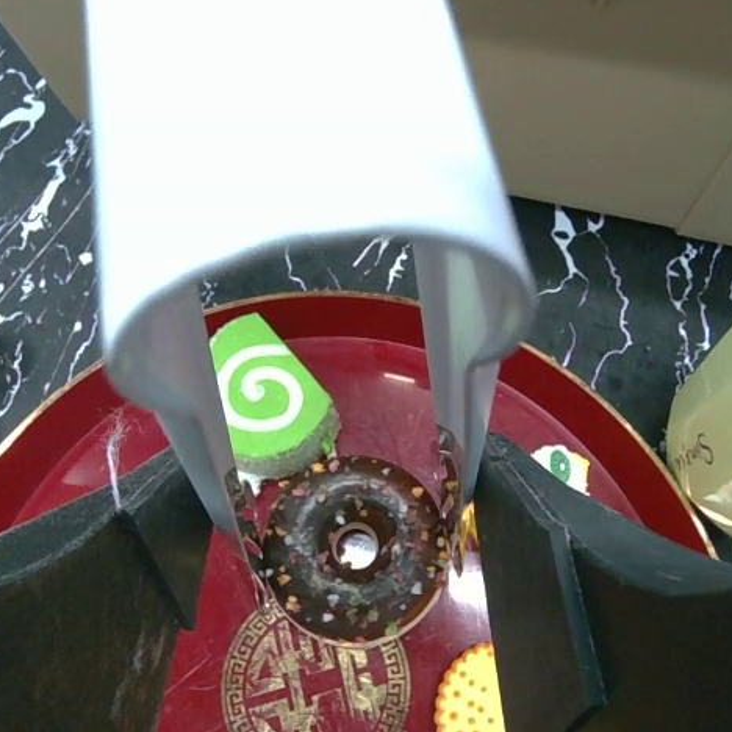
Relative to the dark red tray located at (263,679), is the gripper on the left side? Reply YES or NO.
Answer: NO
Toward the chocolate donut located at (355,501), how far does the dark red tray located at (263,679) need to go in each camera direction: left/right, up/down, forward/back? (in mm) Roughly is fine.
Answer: right: 35 millimeters / up: 68 millimeters / back: 7 millimeters
